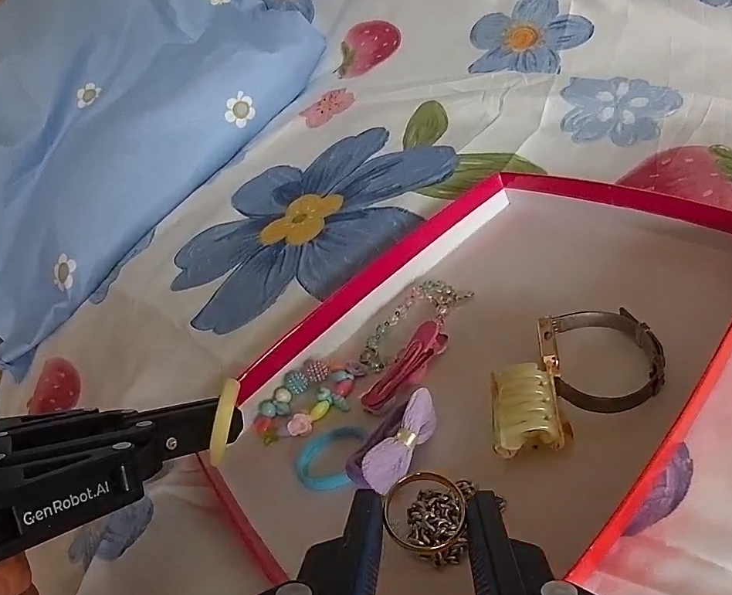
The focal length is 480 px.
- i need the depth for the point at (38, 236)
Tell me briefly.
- Measured from the camera, the point at (38, 236) is 54.9 cm away.
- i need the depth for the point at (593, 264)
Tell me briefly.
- Measured from the camera, the point at (593, 264) is 25.5 cm away.
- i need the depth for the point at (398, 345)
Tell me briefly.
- Measured from the camera, the point at (398, 345) is 27.3 cm away.
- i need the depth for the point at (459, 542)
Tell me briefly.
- Measured from the camera, the point at (459, 542) is 15.8 cm away.
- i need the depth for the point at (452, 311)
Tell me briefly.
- Measured from the camera, the point at (452, 311) is 27.8 cm away.
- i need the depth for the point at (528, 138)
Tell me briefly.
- Measured from the camera, the point at (528, 138) is 39.5 cm away.
